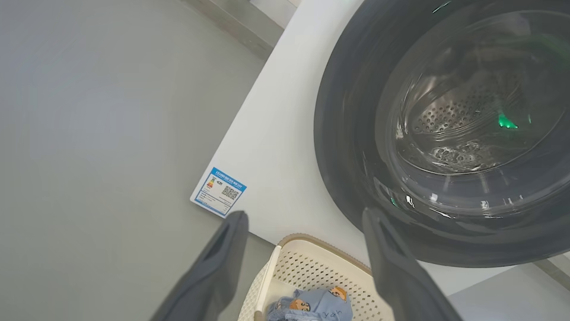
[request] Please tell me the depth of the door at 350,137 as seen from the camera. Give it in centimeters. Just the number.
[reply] 37.4
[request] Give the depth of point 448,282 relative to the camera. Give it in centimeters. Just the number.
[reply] 55.8
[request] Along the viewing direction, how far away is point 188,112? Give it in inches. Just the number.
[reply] 28.4
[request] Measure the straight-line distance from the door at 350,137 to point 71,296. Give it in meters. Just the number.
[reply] 0.416
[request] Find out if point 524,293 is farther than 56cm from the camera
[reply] yes
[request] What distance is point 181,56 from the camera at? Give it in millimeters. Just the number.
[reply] 840
